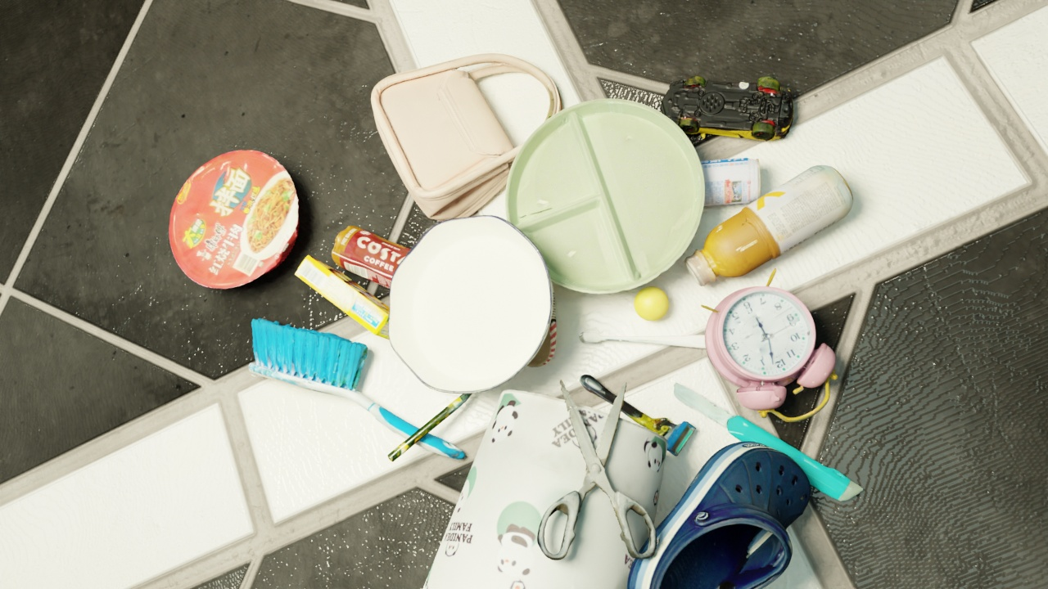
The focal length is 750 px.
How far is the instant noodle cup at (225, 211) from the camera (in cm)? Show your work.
Edge pixels: (233, 151), (233, 288)
Physical size across the view ~ 18.6 cm
Apparent size = 288 - 151 = 137 px
Distance = focal length * physical size / apparent size = 750 * 18.6 / 137 = 101.8 cm
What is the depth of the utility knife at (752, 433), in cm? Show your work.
Edge pixels: (674, 392), (855, 496)
Physical size across the view ~ 23.0 cm
Apparent size = sqrt((855 - 674)**2 + (496 - 392)**2) = 209 px
Distance = focal length * physical size / apparent size = 750 * 23.0 / 209 = 82.5 cm
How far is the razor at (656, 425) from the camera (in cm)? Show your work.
Edge pixels: (585, 374), (683, 448)
Physical size across the view ~ 14.1 cm
Apparent size = sqrt((683 - 585)**2 + (448 - 374)**2) = 123 px
Distance = focal length * physical size / apparent size = 750 * 14.1 / 123 = 86.0 cm
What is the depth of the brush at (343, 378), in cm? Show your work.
Edge pixels: (253, 358), (465, 452)
Physical size across the view ~ 28.9 cm
Apparent size = sqrt((465 - 253)**2 + (452 - 358)**2) = 232 px
Distance = focal length * physical size / apparent size = 750 * 28.9 / 232 = 93.4 cm
